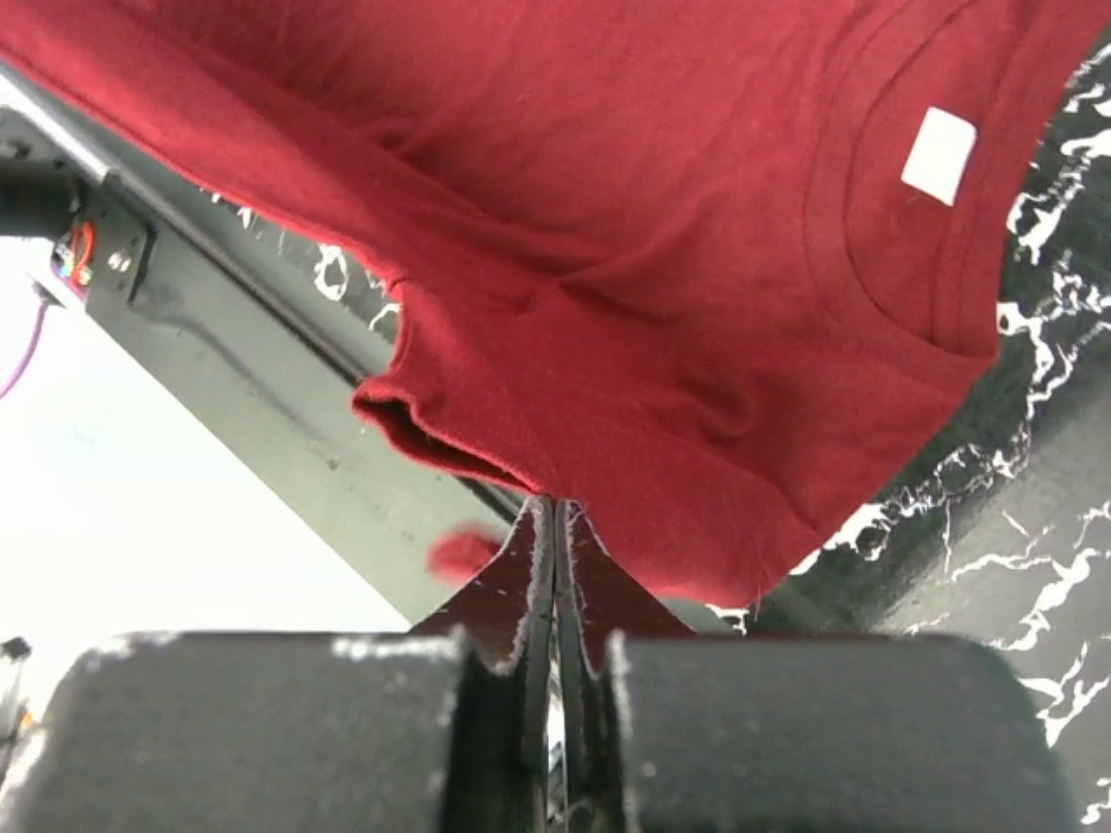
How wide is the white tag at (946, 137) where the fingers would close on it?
2.4 centimetres.
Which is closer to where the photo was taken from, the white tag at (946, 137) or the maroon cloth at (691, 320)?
The white tag.
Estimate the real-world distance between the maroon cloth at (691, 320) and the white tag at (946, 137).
13.9 centimetres.
